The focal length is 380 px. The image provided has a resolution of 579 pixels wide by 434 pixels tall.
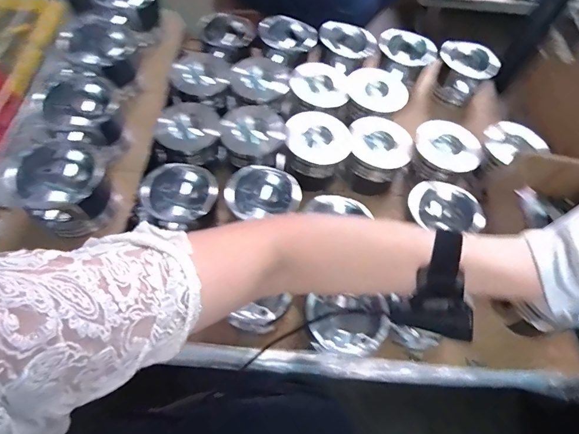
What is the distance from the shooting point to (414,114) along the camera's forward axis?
90.7 cm

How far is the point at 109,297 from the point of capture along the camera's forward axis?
205mm

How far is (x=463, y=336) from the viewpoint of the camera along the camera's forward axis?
1.092 feet

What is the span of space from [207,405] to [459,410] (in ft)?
1.842

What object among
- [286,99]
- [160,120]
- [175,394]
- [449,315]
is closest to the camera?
[449,315]

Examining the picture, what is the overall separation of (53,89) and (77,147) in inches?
4.67

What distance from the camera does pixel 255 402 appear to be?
499mm

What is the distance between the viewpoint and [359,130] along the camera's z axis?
70.2cm

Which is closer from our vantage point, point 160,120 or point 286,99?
point 160,120

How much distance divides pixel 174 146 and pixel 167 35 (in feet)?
0.804

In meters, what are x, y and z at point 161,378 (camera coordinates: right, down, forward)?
(-0.172, 0.217, 0.515)

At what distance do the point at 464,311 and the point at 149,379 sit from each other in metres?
0.408

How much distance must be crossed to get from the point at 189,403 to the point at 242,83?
0.571m

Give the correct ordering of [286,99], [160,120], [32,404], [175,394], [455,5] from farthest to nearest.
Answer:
1. [455,5]
2. [286,99]
3. [160,120]
4. [175,394]
5. [32,404]

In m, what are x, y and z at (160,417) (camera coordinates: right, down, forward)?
(-0.159, 0.248, 0.475)

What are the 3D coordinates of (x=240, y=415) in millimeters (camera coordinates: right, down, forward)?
(-62, 256, 493)

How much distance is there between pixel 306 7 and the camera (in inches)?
38.85

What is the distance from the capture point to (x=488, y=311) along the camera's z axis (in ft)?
2.073

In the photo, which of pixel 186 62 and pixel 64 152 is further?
pixel 186 62

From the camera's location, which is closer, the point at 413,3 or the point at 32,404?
the point at 32,404

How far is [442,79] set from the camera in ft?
2.808

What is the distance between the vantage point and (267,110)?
0.751 m

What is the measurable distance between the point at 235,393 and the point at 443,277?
0.336m
